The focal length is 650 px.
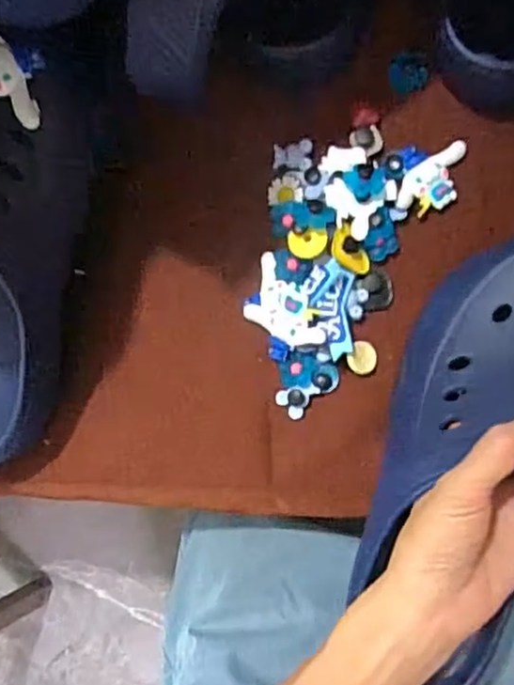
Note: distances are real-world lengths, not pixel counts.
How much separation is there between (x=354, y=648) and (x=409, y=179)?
0.282 m

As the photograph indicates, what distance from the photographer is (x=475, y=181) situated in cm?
42.9

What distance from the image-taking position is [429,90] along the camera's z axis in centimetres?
43.5

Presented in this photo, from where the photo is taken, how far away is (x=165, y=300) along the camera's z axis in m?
0.437

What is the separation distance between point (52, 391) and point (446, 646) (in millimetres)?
276

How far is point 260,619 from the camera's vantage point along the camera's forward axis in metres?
0.477

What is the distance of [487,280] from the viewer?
0.370 metres

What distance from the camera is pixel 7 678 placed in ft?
3.494

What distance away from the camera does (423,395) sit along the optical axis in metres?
0.358

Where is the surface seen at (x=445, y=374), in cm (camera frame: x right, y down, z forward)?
(10.6, 1.8, 35.6)

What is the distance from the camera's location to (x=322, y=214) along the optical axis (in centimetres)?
41.0

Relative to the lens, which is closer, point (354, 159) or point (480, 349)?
point (480, 349)

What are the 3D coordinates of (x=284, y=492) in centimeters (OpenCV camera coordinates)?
(1.8, 9.7, 40.9)

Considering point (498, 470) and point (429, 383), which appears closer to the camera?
point (498, 470)

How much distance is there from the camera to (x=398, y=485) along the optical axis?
0.345 m

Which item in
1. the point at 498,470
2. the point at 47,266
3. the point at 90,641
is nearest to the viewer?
the point at 498,470

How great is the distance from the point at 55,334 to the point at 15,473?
0.096m

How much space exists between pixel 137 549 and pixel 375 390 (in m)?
0.791

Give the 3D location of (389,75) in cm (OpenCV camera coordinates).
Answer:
(8.6, -16.9, 43.7)

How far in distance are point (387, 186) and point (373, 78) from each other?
7.8cm

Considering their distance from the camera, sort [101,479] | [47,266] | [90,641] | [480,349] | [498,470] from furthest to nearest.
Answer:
1. [90,641]
2. [101,479]
3. [47,266]
4. [480,349]
5. [498,470]

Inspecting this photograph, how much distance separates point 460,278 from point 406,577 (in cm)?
18.1

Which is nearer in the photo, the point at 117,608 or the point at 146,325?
the point at 146,325
